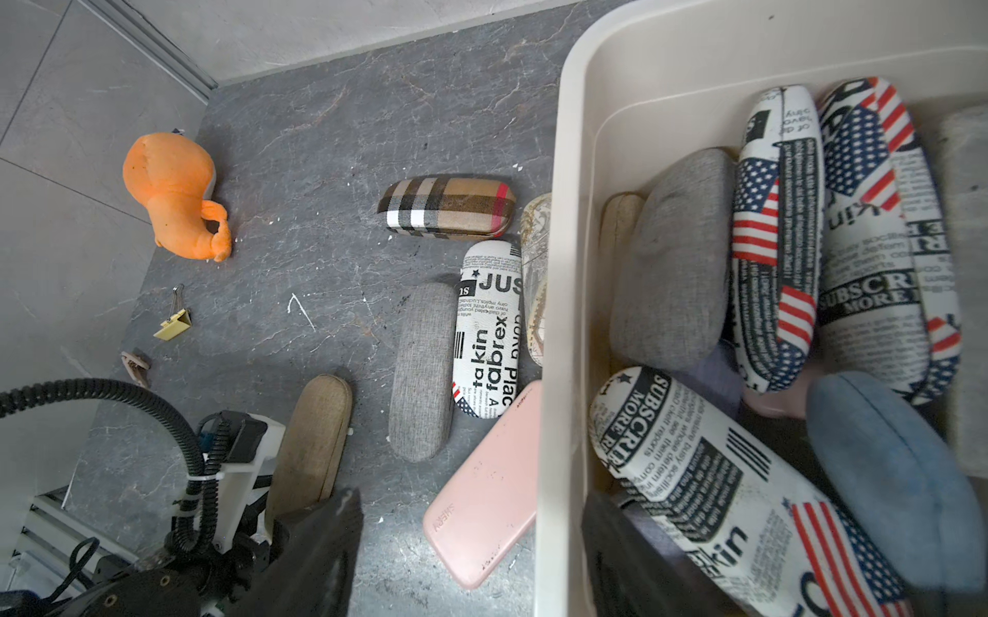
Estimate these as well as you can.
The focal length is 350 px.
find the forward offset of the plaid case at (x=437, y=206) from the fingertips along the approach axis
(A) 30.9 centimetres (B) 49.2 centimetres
A
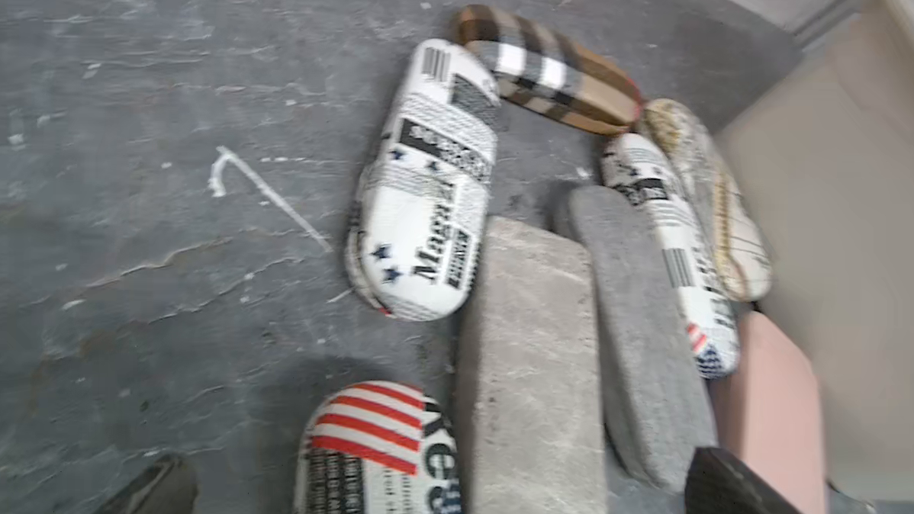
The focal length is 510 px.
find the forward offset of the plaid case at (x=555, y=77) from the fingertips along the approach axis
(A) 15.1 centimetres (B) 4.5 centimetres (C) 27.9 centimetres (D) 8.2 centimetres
C
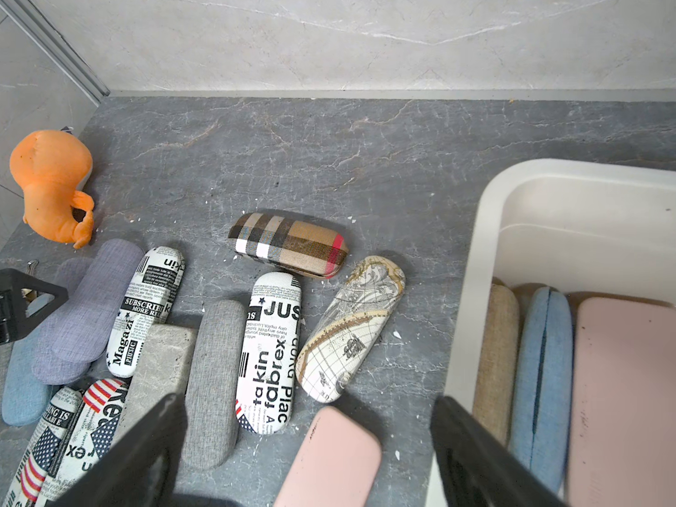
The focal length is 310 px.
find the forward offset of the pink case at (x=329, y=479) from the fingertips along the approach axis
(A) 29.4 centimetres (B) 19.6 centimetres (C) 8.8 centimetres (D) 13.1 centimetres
C
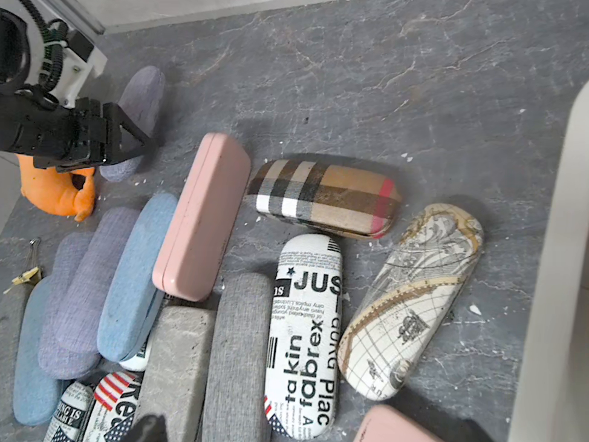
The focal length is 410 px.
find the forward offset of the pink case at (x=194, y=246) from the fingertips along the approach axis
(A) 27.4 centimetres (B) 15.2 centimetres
A
